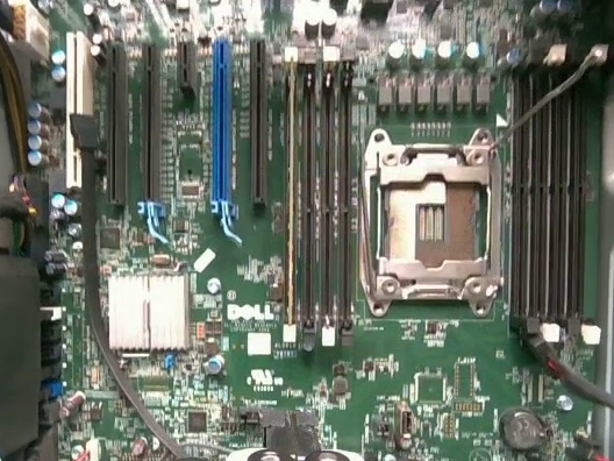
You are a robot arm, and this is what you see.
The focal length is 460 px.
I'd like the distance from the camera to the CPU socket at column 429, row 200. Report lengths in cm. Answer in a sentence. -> The range from the camera to the CPU socket at column 429, row 200 is 25.4 cm.
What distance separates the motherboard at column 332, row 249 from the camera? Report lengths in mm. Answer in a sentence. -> Looking through the camera, the motherboard at column 332, row 249 is about 259 mm away.
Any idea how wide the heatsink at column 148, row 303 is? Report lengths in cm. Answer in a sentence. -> The real-world width of the heatsink at column 148, row 303 is close to 4.6 cm.
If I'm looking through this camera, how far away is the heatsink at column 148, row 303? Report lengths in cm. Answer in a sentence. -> Relative to the camera, the heatsink at column 148, row 303 sits at a depth of 26.1 cm.
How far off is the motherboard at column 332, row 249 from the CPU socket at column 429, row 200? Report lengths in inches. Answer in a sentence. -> The Euclidean distance from the CPU socket at column 429, row 200 to the motherboard at column 332, row 249 measures 2.4 in.
